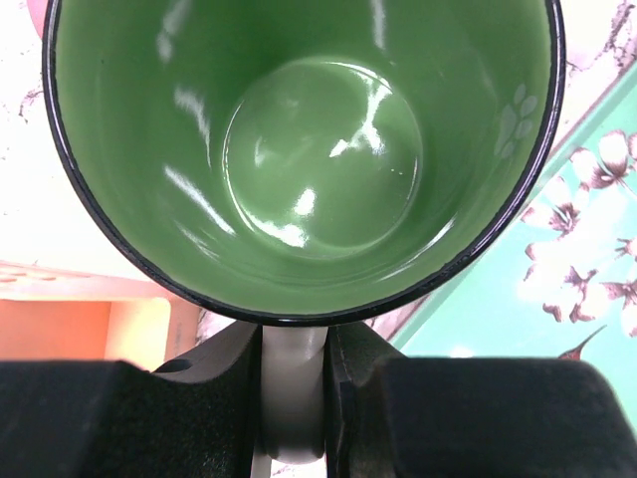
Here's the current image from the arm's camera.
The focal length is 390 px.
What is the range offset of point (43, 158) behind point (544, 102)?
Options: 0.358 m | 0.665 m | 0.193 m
0.193 m
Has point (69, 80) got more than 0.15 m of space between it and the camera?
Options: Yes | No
No
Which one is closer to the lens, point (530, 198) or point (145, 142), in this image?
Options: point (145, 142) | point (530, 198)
point (145, 142)
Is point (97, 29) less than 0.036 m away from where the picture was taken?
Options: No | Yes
No
